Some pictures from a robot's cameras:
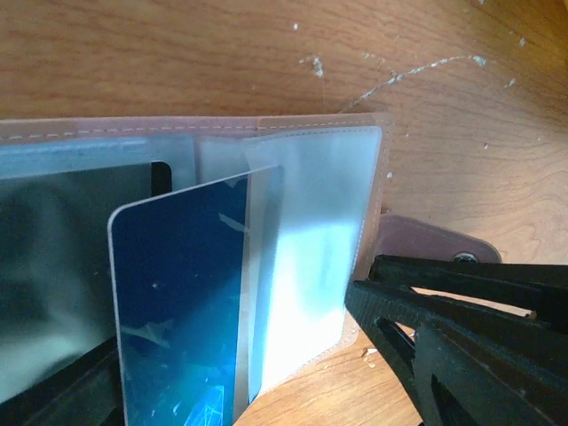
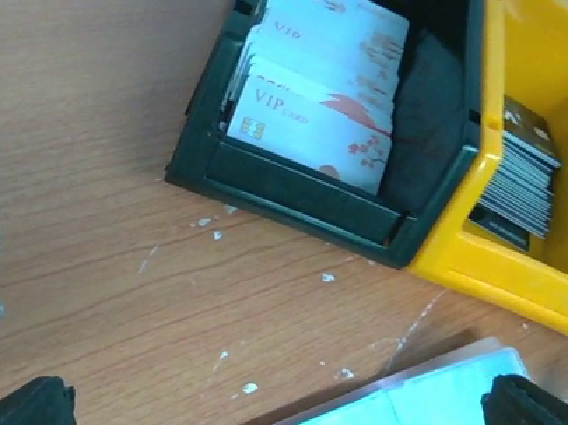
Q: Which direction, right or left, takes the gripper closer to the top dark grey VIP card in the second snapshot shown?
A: Right
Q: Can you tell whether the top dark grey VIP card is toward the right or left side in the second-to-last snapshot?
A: Left
